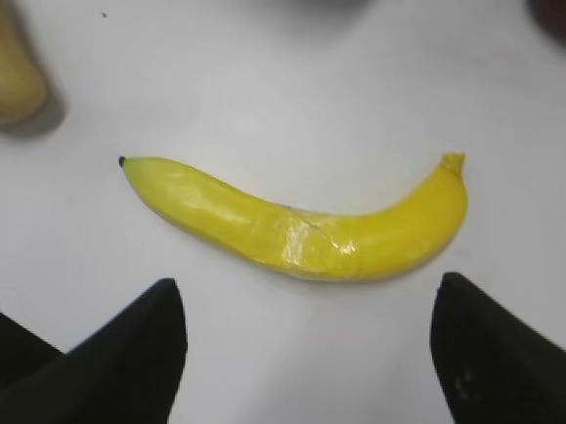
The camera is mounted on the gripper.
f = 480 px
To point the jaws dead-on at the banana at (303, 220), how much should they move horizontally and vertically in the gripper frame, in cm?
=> left by 0.1, then down by 2.6
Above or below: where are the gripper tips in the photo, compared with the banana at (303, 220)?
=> below
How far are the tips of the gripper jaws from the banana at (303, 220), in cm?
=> 11.7
